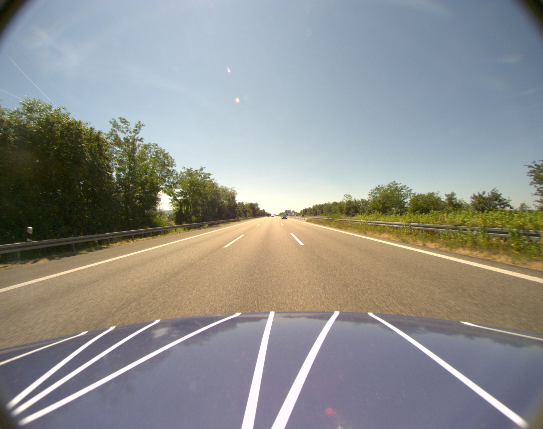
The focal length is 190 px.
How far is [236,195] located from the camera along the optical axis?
53.9 meters

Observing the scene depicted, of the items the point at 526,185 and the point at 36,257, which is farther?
the point at 526,185

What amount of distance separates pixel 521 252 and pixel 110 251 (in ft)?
54.1

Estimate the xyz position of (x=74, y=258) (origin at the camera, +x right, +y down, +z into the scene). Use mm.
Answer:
(-9043, 1896, 8710)

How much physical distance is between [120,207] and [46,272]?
49.1 feet

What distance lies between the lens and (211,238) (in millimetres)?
14036

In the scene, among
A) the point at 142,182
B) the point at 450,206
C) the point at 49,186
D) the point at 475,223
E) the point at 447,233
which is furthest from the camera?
the point at 450,206

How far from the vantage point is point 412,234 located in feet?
37.4

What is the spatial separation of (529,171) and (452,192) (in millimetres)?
15709

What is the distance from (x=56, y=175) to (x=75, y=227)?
13.0 ft

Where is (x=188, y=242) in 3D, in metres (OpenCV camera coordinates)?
(-5.59, 1.69, 12.68)

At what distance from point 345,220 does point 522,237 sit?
47.6 ft

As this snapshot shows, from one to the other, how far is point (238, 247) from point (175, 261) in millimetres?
3155

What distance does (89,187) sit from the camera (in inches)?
570

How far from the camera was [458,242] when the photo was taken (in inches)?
320

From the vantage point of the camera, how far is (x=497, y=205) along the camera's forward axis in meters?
28.4

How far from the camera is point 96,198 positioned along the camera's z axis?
15053 mm

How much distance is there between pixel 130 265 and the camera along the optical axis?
686 cm

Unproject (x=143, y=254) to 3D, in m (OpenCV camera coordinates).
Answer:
(-6.01, 1.77, 8.89)

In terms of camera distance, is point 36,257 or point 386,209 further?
point 386,209

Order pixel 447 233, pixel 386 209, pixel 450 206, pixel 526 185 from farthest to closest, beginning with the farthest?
pixel 386 209, pixel 450 206, pixel 526 185, pixel 447 233

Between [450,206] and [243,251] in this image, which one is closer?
[243,251]

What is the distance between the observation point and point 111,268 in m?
6.51
